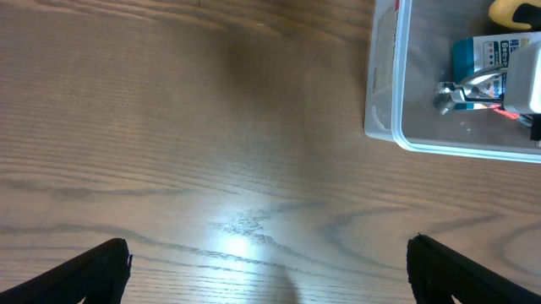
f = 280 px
Straight-line range from the fingertips to the black-and-yellow screwdriver: 36.8 centimetres.
